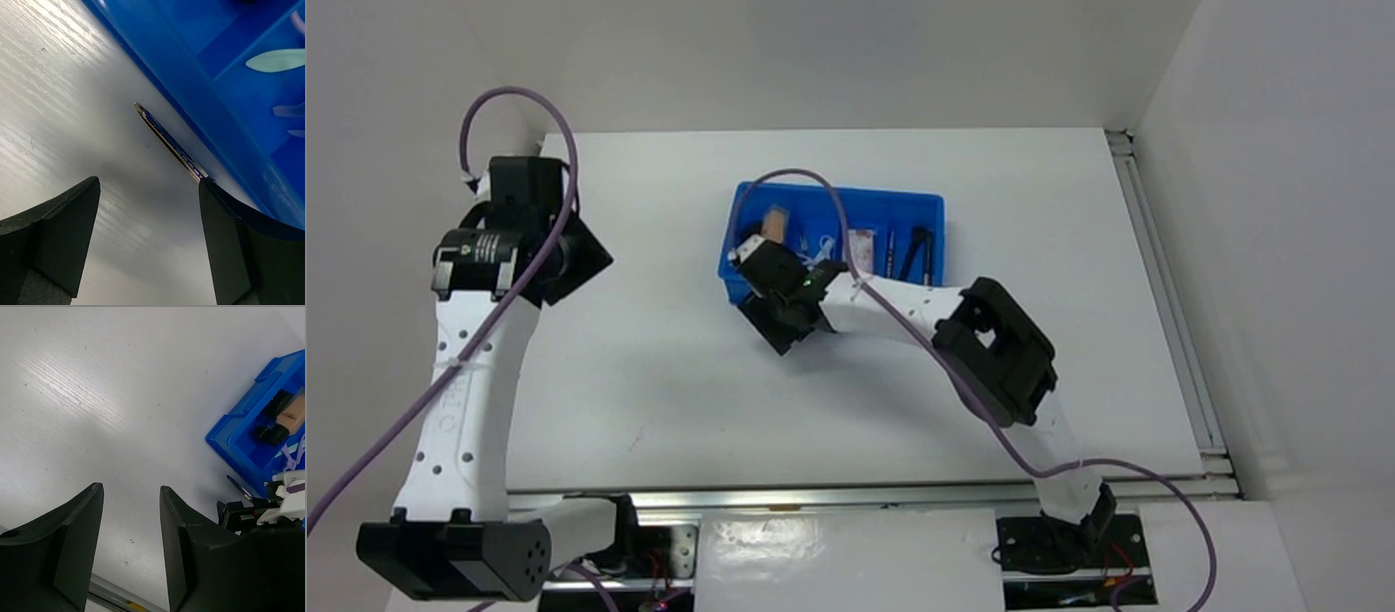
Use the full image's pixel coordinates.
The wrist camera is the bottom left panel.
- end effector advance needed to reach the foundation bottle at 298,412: 211 millimetres
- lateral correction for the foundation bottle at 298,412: right 240 millimetres
